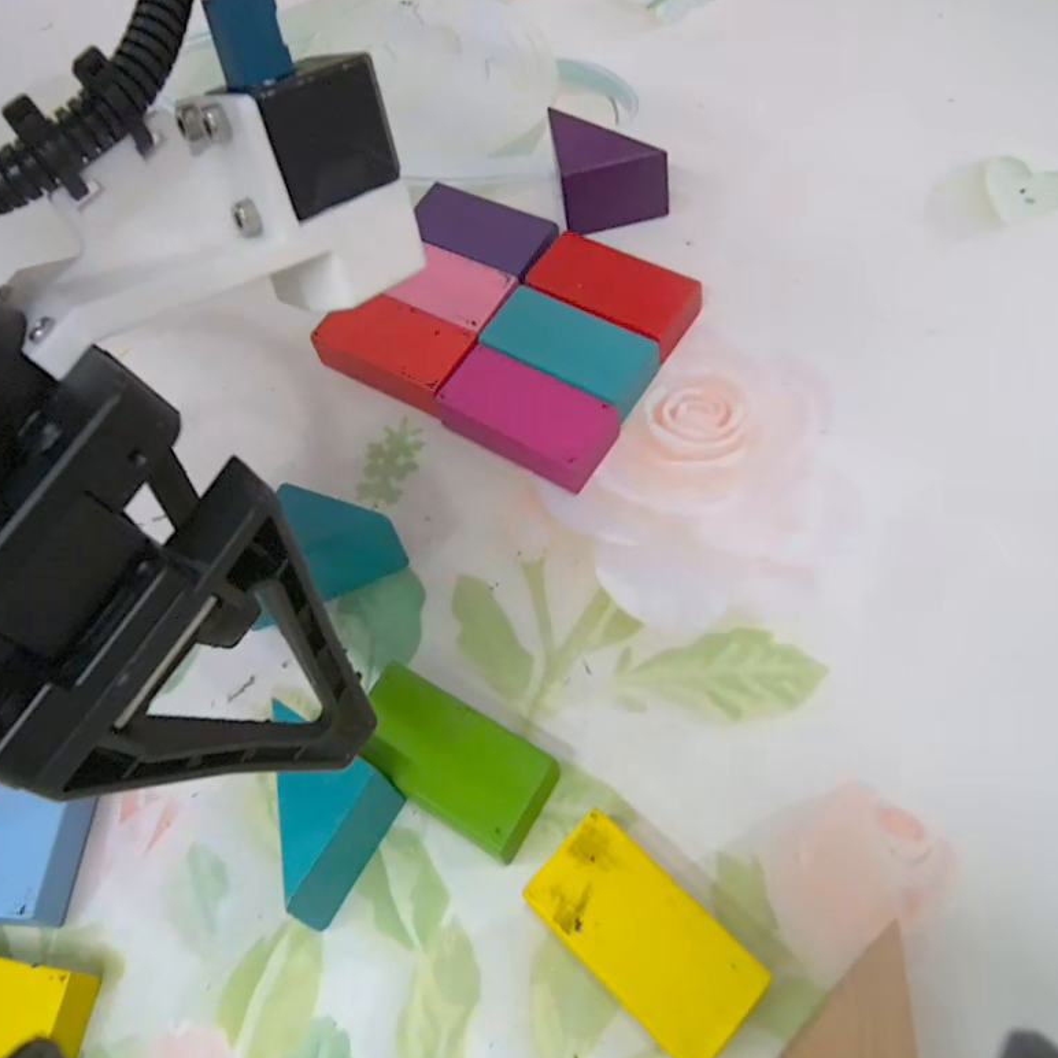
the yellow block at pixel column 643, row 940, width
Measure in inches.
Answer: It's about 1.2 inches across.
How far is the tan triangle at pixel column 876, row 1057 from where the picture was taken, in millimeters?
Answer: About 202 millimeters.
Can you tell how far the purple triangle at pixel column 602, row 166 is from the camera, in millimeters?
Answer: About 351 millimeters from the camera.
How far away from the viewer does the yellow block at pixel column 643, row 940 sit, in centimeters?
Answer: Maybe 23.2 centimeters.
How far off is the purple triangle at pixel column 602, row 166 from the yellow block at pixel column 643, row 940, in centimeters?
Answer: approx 25.7 centimeters
